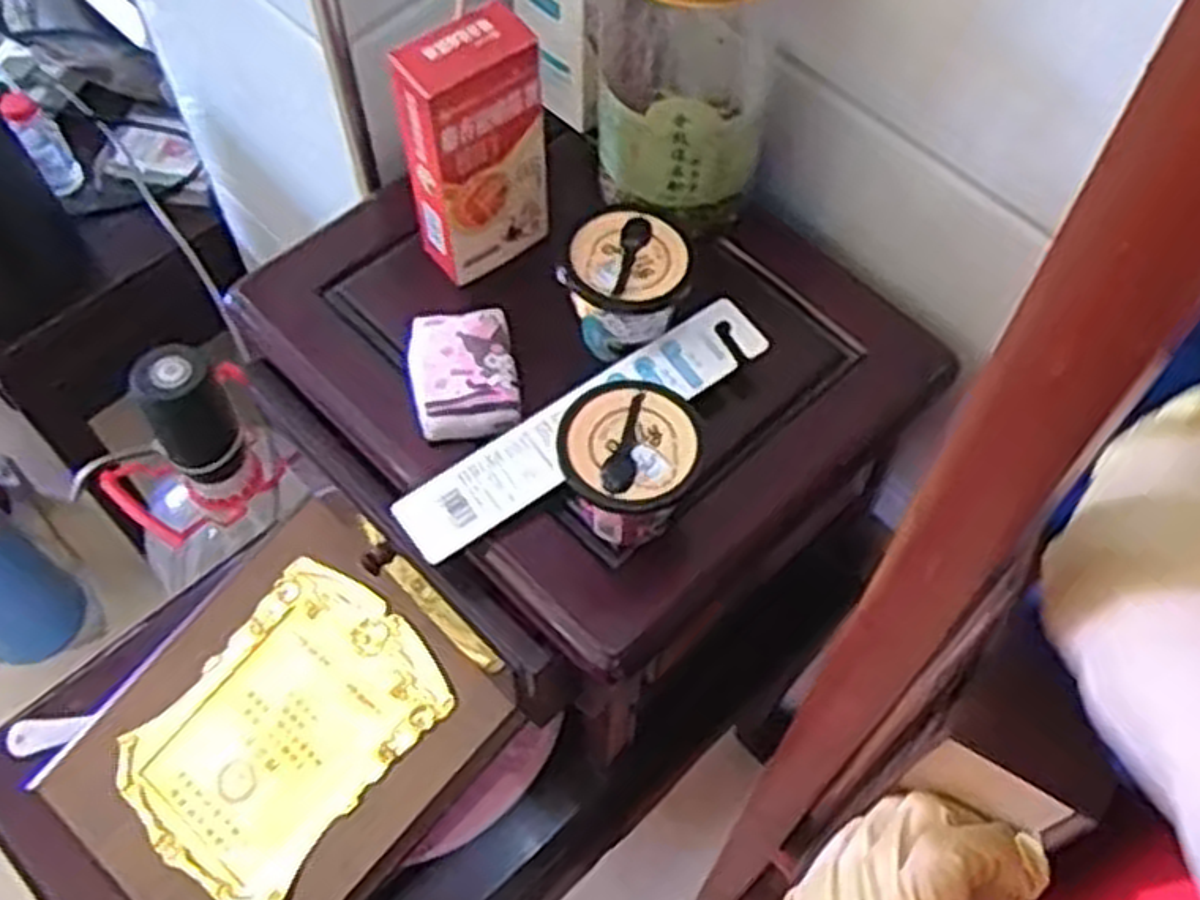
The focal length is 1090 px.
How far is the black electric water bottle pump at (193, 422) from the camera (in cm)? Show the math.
Edges: (154, 348), (228, 478)
Actual size ≈ 13.7 cm
Size in pixels = √((228 − 154)² + (478 − 348)²) = 150 px
Distance = focal length × actual size / size in pixels = 1090 × 13.7 / 150 = 99.6 cm
